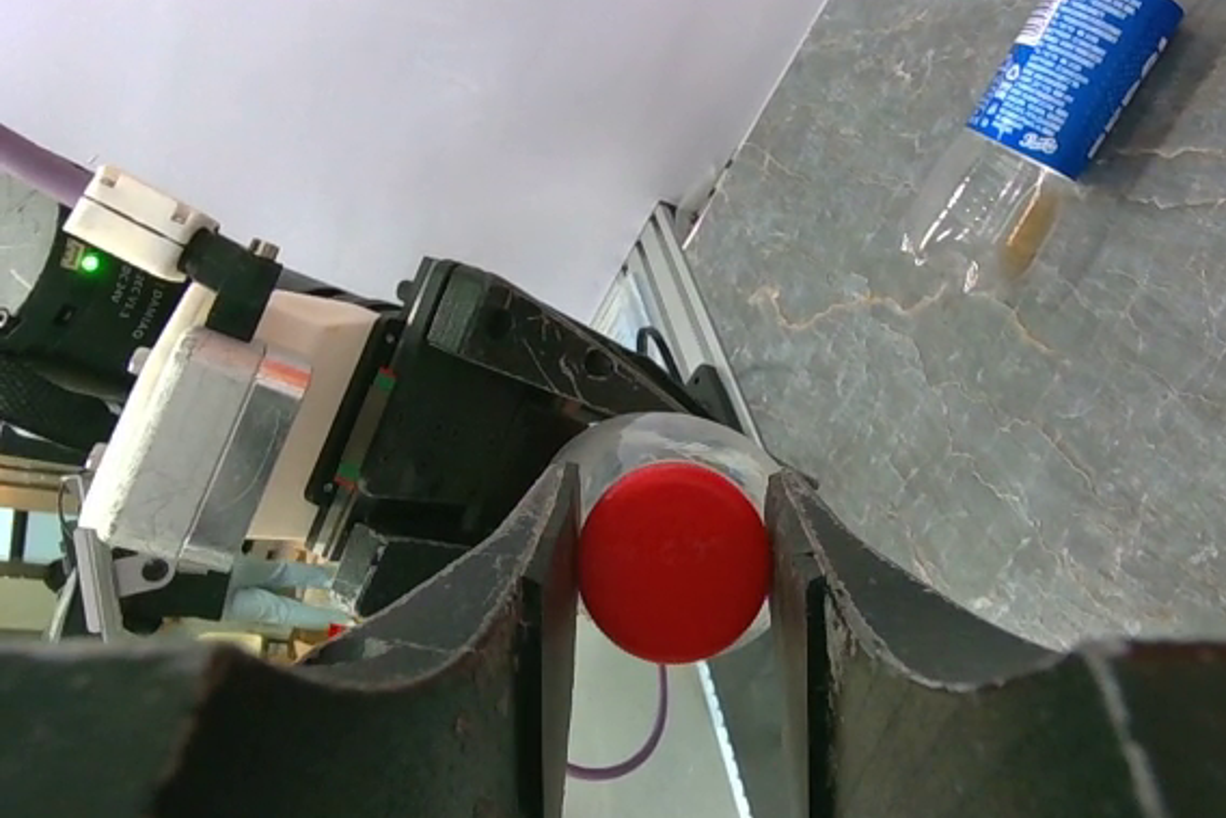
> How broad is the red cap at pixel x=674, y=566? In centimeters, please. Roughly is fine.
3
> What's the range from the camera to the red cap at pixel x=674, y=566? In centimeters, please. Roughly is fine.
13
